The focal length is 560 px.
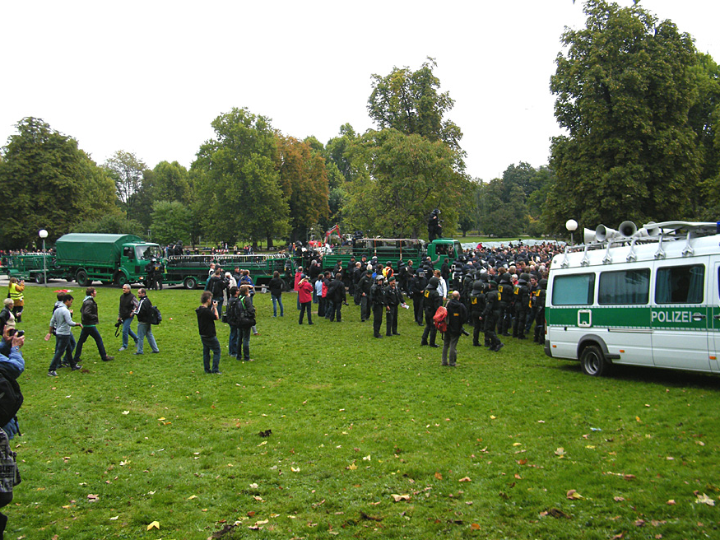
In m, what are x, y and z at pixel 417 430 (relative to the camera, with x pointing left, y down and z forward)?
(-0.80, 2.23, 7.86)

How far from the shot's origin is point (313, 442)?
24.5 ft

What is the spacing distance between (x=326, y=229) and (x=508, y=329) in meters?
61.8

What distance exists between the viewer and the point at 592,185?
1219 inches

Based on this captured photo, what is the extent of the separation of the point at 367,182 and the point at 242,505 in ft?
111

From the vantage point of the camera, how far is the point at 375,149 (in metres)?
34.7

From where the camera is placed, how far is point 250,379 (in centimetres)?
1126

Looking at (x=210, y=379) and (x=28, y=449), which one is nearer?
(x=28, y=449)

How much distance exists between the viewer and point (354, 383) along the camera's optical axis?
10.8 metres

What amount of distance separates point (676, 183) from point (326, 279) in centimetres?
2064

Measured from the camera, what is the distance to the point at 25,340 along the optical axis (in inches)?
604

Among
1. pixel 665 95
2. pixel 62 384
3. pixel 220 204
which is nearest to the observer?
pixel 62 384

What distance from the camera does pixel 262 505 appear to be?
18.3 feet

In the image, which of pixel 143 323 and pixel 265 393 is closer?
pixel 265 393

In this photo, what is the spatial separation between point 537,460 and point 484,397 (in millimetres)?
3185

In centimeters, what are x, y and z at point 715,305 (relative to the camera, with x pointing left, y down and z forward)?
(-570, 57, 899)

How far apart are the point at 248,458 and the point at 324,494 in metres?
1.47

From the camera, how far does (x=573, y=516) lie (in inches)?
198

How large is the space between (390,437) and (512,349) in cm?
804

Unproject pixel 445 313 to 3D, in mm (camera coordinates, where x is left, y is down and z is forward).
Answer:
(-1887, 950, 12400)

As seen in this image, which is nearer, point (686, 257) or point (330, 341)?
point (686, 257)

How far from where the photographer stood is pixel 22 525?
5185 mm

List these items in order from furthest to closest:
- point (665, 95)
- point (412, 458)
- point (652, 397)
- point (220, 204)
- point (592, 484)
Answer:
point (220, 204) > point (665, 95) > point (652, 397) > point (412, 458) > point (592, 484)
